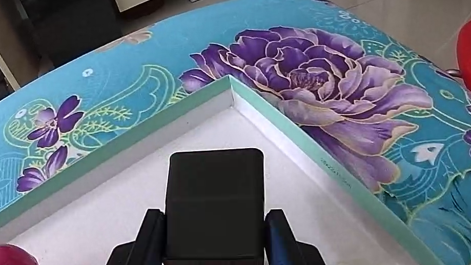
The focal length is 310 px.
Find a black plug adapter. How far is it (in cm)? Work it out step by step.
Location: (214, 200)
Edges: (165, 215), (263, 215)
Apparent size = 263 - 165 = 98 px
Physical size ≈ 3.7 cm
Depth = focal length · physical size / apparent size = 310 · 3.7 / 98 = 11.7 cm
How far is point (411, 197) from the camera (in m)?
0.173
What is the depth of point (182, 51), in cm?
32.0
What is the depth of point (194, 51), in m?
0.316
